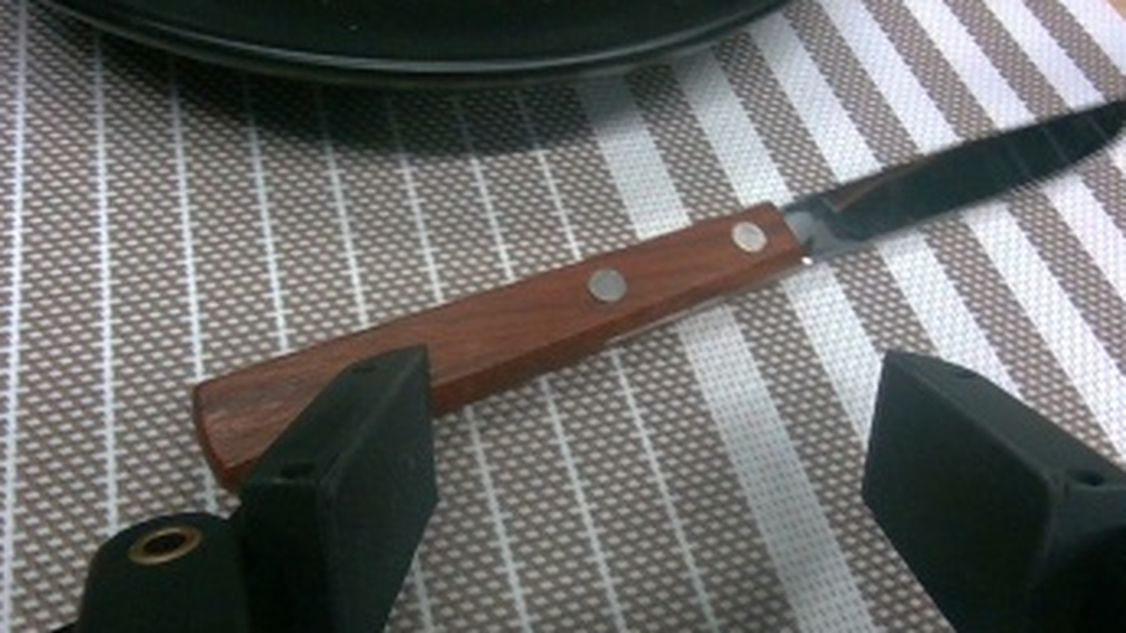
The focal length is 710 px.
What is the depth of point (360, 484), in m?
0.07
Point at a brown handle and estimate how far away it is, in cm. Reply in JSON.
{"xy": [514, 334], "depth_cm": 10.8}
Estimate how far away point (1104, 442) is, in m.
0.12
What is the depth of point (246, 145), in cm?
12.9
